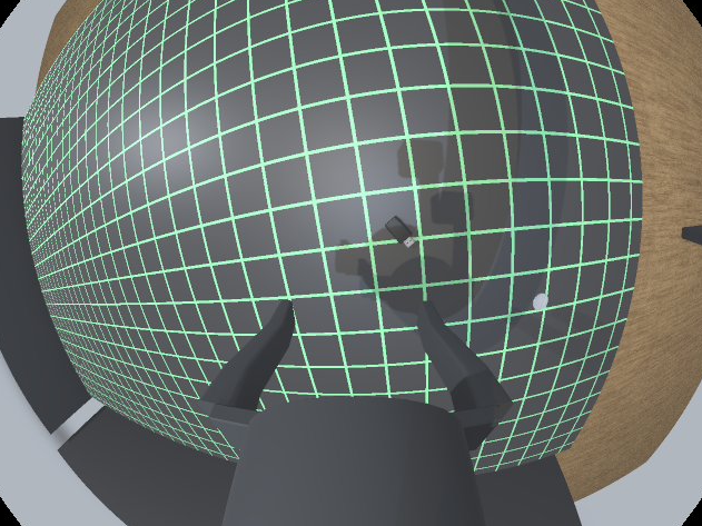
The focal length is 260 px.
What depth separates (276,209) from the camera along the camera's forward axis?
0.771 ft

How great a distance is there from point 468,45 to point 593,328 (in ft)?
1.12

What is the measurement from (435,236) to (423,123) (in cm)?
9.8

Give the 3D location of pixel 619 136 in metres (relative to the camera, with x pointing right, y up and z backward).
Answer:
(0.291, 0.137, -0.152)

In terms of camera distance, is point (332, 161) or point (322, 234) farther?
point (322, 234)

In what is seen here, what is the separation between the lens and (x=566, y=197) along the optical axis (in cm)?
18.8

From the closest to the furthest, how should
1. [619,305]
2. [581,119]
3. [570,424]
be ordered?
[581,119] → [619,305] → [570,424]

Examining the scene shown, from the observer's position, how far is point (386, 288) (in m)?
0.24

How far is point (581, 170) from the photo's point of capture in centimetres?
17.7

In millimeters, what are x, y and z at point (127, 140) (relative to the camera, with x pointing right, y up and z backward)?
(-303, 165, -237)

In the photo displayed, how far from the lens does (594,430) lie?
1.25 metres

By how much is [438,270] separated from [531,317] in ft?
0.40

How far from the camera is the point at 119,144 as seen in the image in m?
0.24

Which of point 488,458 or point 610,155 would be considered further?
point 488,458

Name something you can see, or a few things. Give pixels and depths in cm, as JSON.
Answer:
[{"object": "coin", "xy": [540, 301], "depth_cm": 21.9}, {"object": "plug", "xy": [399, 231], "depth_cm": 21.7}]

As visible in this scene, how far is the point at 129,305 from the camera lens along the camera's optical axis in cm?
31.6

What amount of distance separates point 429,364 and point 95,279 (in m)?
0.57

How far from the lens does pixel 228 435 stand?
0.211ft
